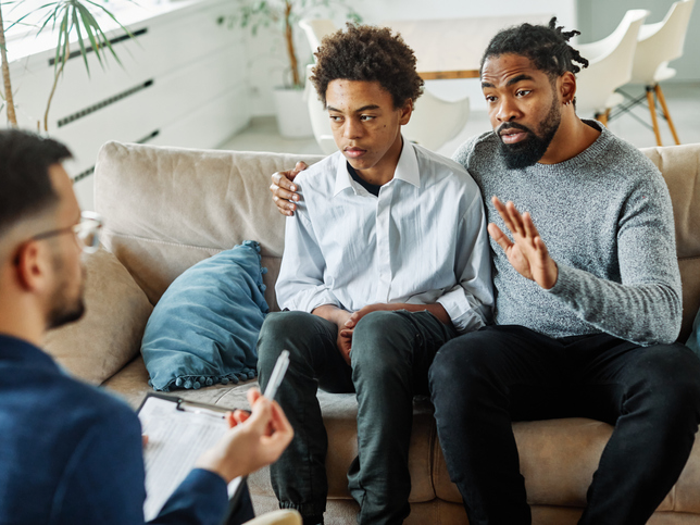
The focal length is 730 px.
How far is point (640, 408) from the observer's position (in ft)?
4.44

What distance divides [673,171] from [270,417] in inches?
51.7

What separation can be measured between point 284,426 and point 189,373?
2.70 feet

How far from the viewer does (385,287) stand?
171cm

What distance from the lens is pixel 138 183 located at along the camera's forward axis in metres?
2.06

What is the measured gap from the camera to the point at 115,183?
81.5 inches

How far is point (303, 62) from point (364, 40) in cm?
438

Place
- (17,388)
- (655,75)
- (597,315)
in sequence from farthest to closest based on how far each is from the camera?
(655,75)
(597,315)
(17,388)

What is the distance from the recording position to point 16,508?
68cm

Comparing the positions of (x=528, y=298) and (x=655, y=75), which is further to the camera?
(x=655, y=75)

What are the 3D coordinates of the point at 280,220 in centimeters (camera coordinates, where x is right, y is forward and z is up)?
(-19, 200, 12)

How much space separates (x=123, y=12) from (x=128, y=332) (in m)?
3.31

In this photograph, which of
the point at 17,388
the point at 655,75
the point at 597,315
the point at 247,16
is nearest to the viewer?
the point at 17,388

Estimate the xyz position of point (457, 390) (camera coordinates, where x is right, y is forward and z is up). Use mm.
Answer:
(205, 1403, -246)

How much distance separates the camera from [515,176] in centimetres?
165

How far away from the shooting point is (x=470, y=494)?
1.39m

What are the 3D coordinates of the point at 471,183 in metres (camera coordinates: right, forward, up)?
(0.28, 1.68, 0.18)

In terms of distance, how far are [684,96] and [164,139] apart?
3929mm

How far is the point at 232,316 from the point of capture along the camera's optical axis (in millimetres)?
1839

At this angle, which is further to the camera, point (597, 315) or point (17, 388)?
point (597, 315)

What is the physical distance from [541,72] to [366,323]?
2.18 ft

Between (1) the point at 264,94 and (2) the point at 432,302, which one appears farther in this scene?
(1) the point at 264,94

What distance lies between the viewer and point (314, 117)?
350cm
